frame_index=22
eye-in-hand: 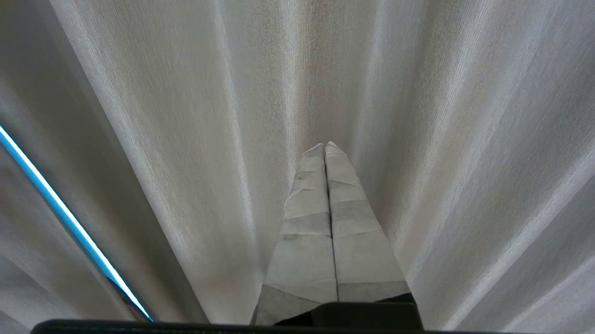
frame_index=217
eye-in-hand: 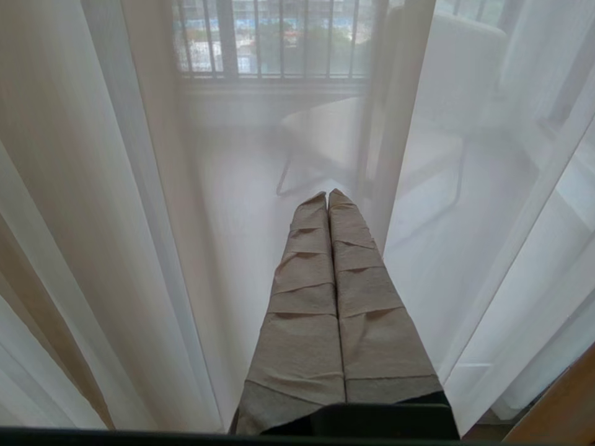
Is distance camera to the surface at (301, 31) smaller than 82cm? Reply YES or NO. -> YES
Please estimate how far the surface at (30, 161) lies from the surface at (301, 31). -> approx. 29.6cm
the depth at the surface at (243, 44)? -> approx. 37.0cm
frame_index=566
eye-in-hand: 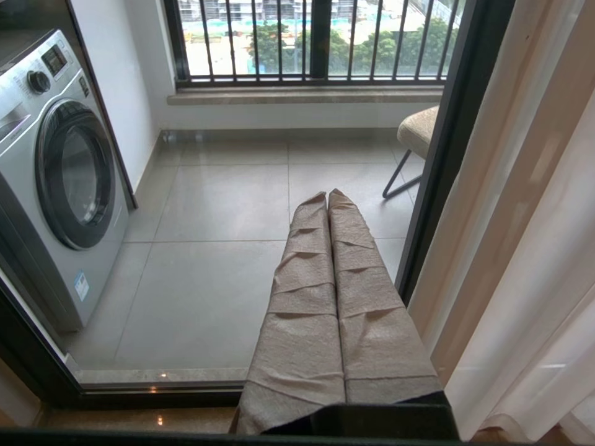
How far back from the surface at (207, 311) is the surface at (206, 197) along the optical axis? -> approx. 32.1cm
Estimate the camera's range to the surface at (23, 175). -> approx. 87.2cm
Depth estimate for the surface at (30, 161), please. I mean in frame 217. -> approx. 39.8cm
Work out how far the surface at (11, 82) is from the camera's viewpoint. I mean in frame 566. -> approx. 84.9cm
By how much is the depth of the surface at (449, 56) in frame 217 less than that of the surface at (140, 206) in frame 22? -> 12.2cm
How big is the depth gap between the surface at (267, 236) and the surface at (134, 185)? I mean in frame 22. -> approx. 9.6cm
